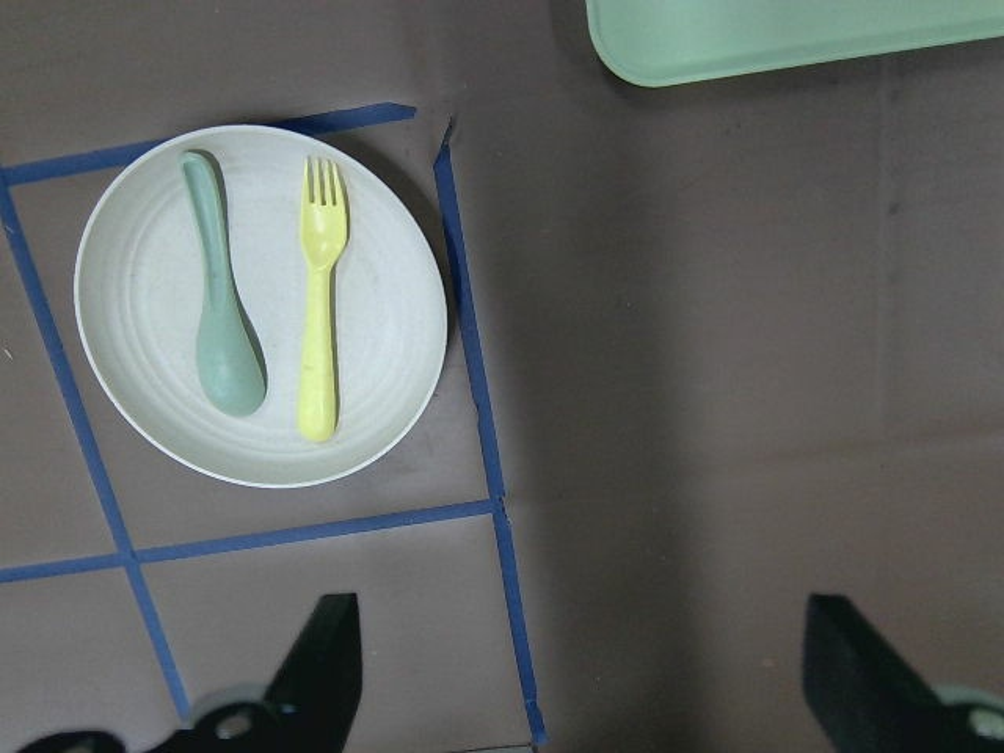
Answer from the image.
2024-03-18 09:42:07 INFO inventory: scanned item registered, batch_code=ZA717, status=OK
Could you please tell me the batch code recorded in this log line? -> ZA717
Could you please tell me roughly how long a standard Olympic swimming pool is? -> A standard Olympic swimming pool is 50 metres long.
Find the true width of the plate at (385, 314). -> Approx. 8.0 in
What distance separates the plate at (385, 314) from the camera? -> Approx. 16.8 in
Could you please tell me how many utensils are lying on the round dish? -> Two utensils
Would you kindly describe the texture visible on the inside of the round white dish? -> It has faint concentric circular ridges.
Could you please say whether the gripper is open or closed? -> It is open
